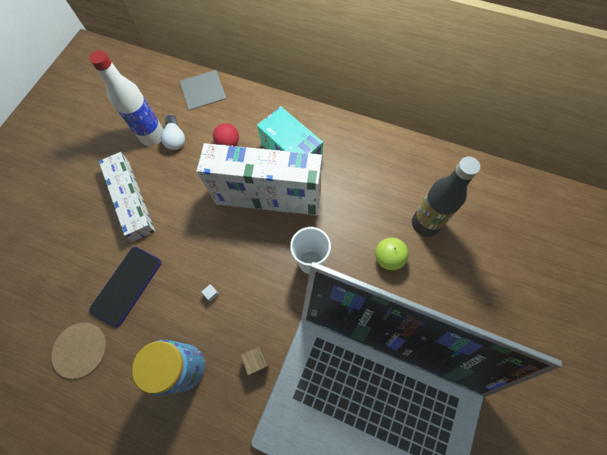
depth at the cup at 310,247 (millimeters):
729
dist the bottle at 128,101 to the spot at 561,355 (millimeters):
936
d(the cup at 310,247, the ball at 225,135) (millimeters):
305
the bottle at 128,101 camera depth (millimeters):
722
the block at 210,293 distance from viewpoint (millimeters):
705
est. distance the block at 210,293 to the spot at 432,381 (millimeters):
430
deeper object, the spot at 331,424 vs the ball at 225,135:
ball at 225,135
